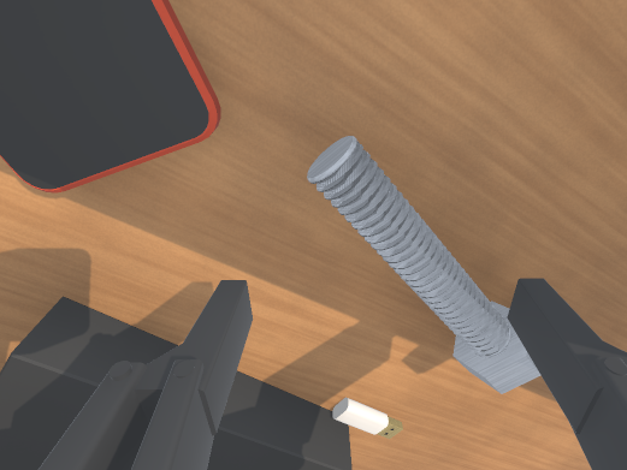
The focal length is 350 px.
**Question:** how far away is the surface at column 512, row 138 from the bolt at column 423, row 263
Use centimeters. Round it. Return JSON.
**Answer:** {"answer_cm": 5}

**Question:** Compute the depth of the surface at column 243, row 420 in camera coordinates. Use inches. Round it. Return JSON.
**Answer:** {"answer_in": 6}

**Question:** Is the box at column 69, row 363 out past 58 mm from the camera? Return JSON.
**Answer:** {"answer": true}

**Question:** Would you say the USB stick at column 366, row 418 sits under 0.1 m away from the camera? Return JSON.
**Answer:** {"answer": false}

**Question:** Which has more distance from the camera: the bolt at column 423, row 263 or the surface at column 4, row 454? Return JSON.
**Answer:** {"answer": "surface at column 4, row 454"}

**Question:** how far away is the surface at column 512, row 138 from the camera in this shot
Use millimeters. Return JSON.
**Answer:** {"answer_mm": 116}

